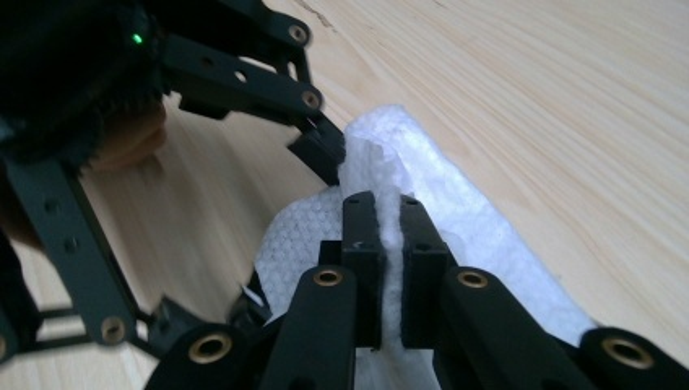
Range to point (x=267, y=156)?

I'd say 18.3 centimetres.

Estimate depth: the soft white tissue near (x=455, y=213).

Somewhere near 9.7 centimetres.

What depth does the camera see point (x=434, y=262) at?

About 7.0 centimetres.

What's the distance to point (x=441, y=129) from the camera position?

The camera is 19.2 centimetres from point (x=441, y=129).

